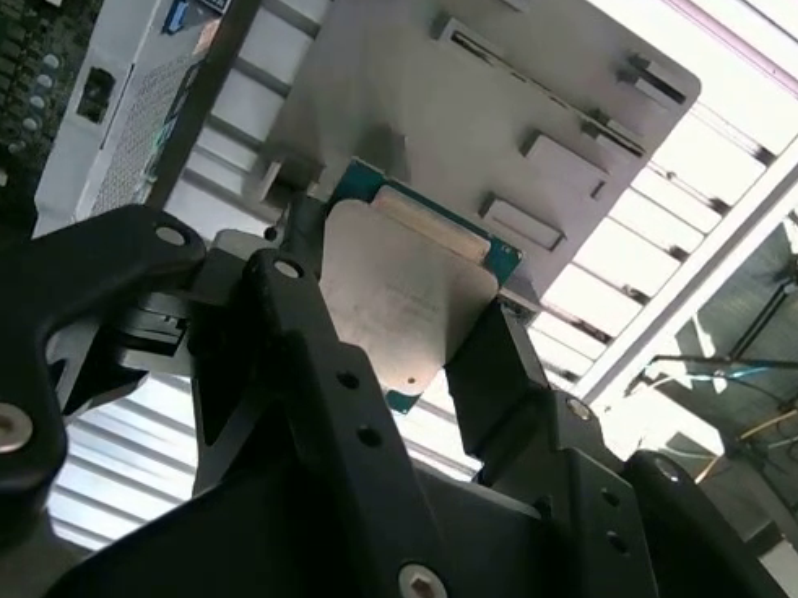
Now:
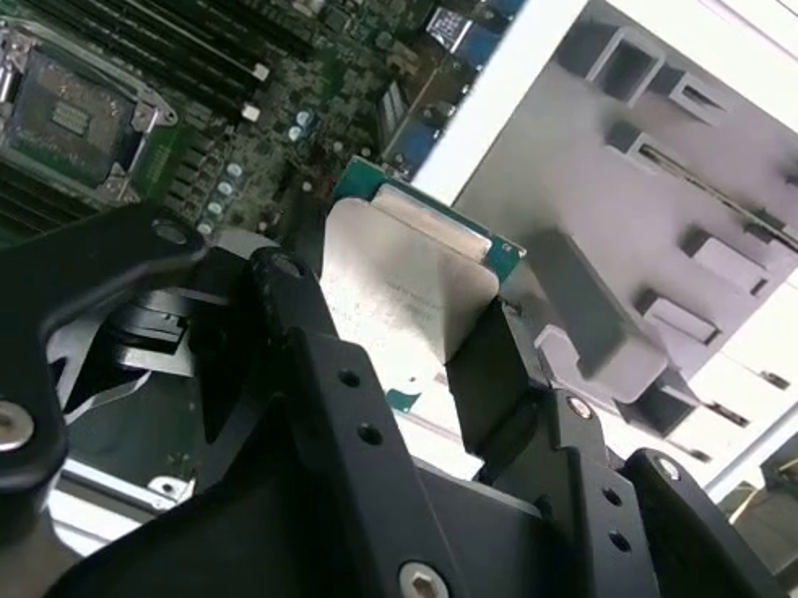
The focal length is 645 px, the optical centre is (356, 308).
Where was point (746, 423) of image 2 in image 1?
[610, 340]
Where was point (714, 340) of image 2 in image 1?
[558, 246]
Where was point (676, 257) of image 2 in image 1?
[514, 159]
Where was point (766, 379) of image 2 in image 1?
[627, 294]
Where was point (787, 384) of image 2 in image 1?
[648, 299]
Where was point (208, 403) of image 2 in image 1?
on the gripper
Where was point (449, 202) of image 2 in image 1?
[144, 33]
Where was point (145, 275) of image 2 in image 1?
on the gripper
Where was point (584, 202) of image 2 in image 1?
[414, 100]
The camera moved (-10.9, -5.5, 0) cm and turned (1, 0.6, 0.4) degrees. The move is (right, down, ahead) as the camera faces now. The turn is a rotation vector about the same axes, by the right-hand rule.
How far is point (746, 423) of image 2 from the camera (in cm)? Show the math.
Same point in image 1: (610, 340)
Lens distortion: small
Without the rotation = (610, 340) rotated by (-1, -0.6, -0.4) degrees = (603, 349)
Parallax in x = 603 - 746 = -143 px
Pixels from centre = 603 - 356 = 247 px
Depth = (focal length × move right - pixels from centre × move ahead) / parallax = (645 × (-10.9) - 247 × 0) / (-143) = (-7030.5 - 0) / (-143) = -7030.5 / (-143) = 49.2 cm
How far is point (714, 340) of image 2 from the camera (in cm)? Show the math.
Same point in image 1: (558, 246)
Lens distortion: small
Without the rotation = (558, 246) rotated by (-1, -0.6, -0.4) degrees = (550, 256)
Parallax in x = 550 - 714 = -164 px
Pixels from centre = 550 - 356 = 194 px
Depth = (focal length × move right - pixels from centre × move ahead) / parallax = (645 × (-10.9) - 194 × 0) / (-164) = (-7030.5 - 0) / (-164) = -7030.5 / (-164) = 42.9 cm
